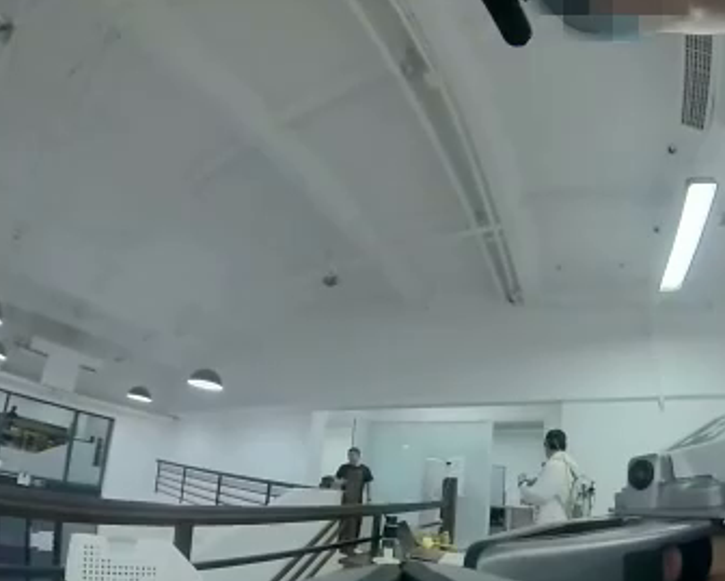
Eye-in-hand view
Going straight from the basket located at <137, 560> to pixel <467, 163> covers 2.81 metres.
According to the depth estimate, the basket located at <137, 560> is 0.54 metres from the camera.
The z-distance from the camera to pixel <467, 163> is 2.43 metres.
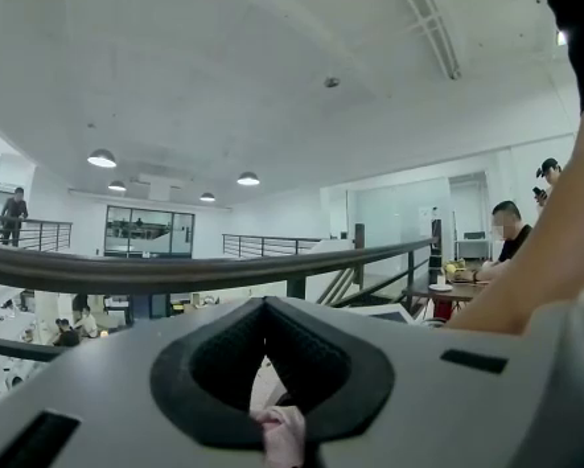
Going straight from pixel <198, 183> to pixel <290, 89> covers 4.61 metres.
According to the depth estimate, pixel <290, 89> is 2.92 metres from the camera.
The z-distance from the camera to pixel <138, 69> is 1.83 metres.
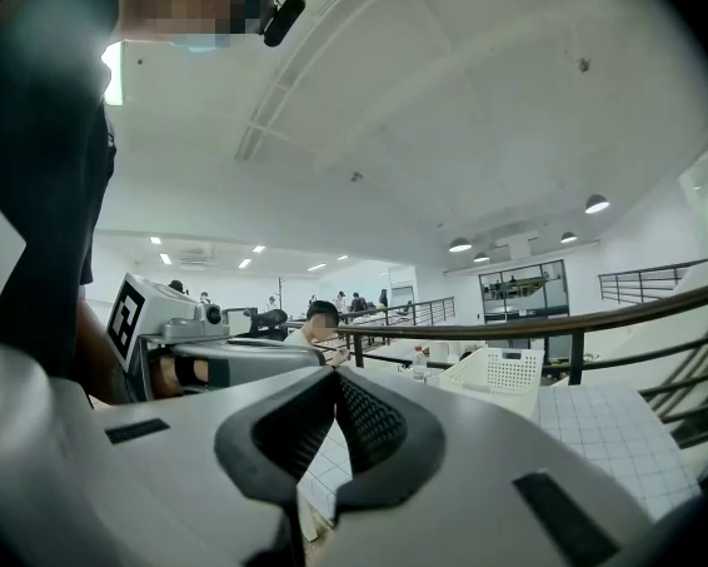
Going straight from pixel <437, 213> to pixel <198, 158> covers 5.30 metres.
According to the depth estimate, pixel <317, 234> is 3.14 metres from the camera.
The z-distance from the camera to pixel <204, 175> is 1.89 metres.
